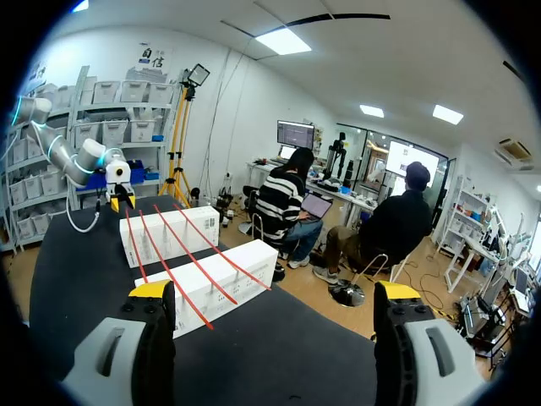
Q1. how far is it the surface at (360, 72) to the surface at (392, 253)
A1. I'd say 2.77 metres.

Q2. Please determine how far apart the surface at (144, 121) and the surface at (415, 152) are.
A2. Somewhere around 2.84 metres.

Q3. Find the real distance, not the image one, between the surface at (210, 352) and the surface at (157, 76).
A3. Looks like 2.26 metres.

Q4. depth of the surface at (360, 72)
A4. 2.03 metres.

Q5. I'd like the distance from the camera to the surface at (144, 121).
A5. 1.29 metres, roughly.

Q6. Tell me how far into the scene the surface at (392, 253) sits, measured from the camera.
A6. About 1.00 metres from the camera.

Q7. Work out whether the surface at (210, 352) or the surface at (232, 233) is the more distant one.
A7. It would be the surface at (232, 233).

